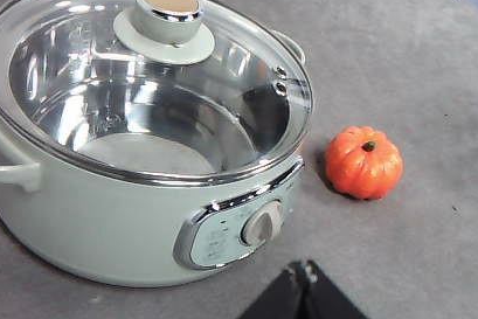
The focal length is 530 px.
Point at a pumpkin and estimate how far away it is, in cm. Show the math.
Position in the image: (364, 163)
Endpoints: (324, 163), (402, 163)
Span in the image = 402 - 324 = 78 px
Actual span: about 8.3 cm
Depth = focal length * actual span / span in the image = 530 * 8.3 / 78 = 56.4 cm
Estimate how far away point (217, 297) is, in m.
0.446
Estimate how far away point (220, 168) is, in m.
0.508
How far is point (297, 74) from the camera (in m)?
0.470
